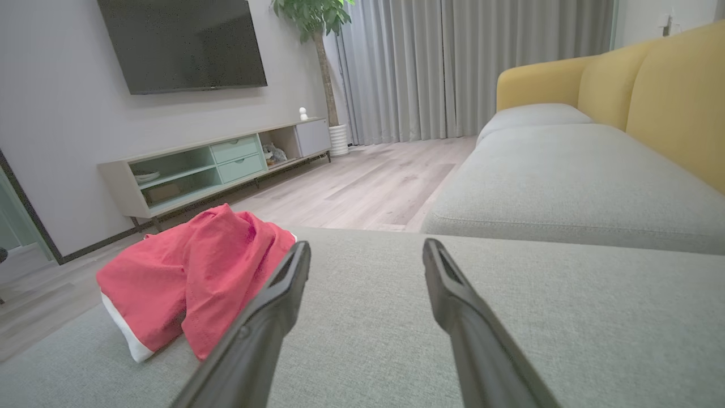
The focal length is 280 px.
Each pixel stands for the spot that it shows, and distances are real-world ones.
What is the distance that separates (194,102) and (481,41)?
2901mm

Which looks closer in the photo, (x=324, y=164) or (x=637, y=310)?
(x=637, y=310)

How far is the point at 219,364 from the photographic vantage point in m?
0.062

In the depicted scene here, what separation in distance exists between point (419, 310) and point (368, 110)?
393.7 centimetres

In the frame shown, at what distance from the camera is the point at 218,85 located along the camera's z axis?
88.10 inches

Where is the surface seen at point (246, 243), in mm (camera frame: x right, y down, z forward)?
(-140, 20, 333)

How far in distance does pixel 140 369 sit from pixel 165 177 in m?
2.026

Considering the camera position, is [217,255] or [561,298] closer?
[561,298]

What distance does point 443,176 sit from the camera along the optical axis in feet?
6.630

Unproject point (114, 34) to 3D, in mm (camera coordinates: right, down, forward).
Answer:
(-1512, -1170, 1608)

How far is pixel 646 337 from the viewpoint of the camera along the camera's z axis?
0.208 m

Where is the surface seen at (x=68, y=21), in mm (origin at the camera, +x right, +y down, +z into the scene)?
(-1671, -1165, 1459)

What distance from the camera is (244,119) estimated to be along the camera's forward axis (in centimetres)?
256.4

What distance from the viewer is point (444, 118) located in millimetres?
3436

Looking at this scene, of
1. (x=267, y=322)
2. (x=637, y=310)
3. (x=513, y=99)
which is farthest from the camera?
(x=513, y=99)

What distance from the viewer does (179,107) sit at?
2059mm

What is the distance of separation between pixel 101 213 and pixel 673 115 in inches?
107.56

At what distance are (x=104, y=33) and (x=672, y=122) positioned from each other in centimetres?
277.4

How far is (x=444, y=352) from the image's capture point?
22.7cm

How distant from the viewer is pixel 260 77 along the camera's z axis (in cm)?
257.4

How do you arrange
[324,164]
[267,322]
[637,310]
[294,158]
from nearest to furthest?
[267,322], [637,310], [294,158], [324,164]

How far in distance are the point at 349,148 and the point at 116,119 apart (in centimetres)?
263.7

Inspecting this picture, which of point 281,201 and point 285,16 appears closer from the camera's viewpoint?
point 281,201
